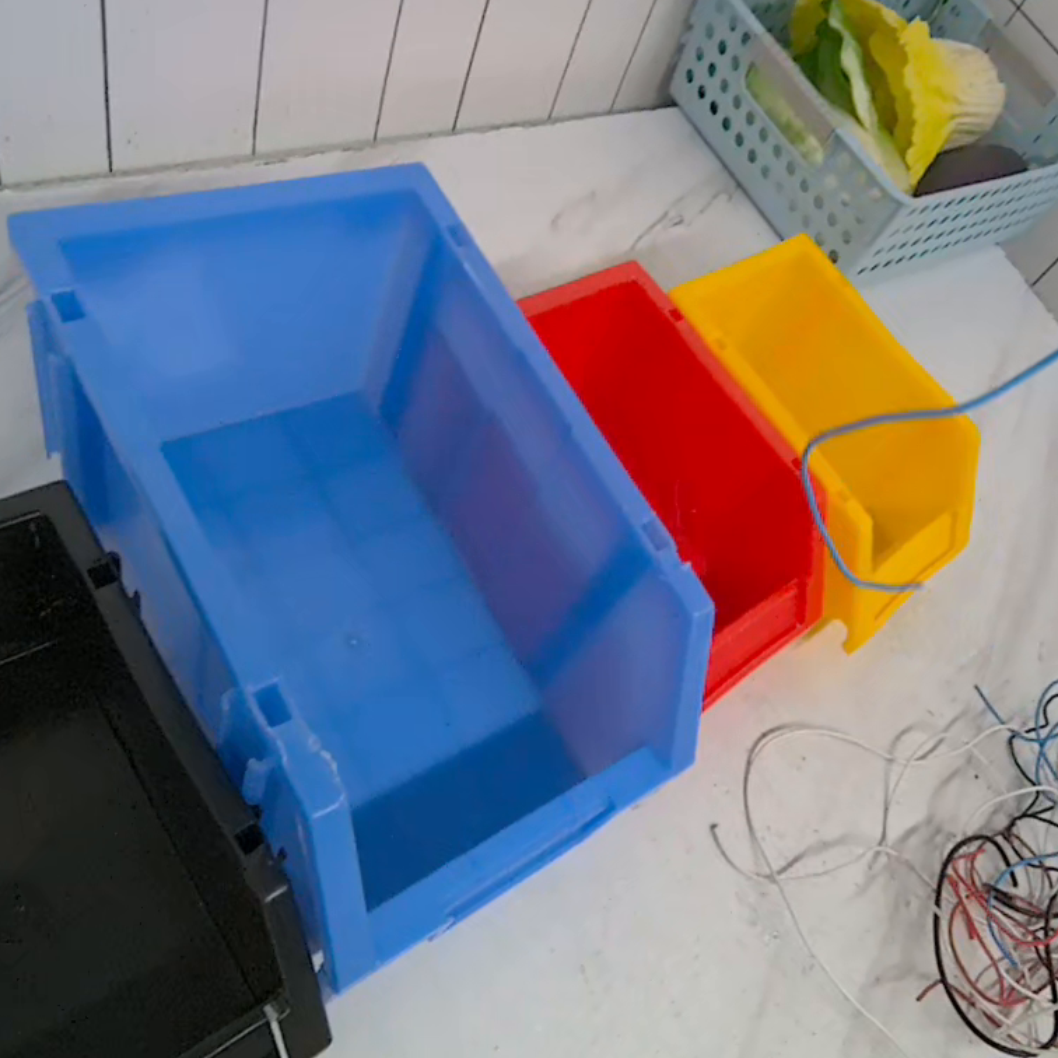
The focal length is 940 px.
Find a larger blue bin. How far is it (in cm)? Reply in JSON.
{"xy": [426, 612], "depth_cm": 40.3}
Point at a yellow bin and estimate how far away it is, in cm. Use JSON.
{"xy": [780, 314], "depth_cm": 51.6}
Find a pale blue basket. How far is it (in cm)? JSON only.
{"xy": [817, 186], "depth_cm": 59.0}
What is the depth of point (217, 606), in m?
0.258
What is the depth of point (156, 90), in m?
0.435
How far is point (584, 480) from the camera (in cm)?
33.3
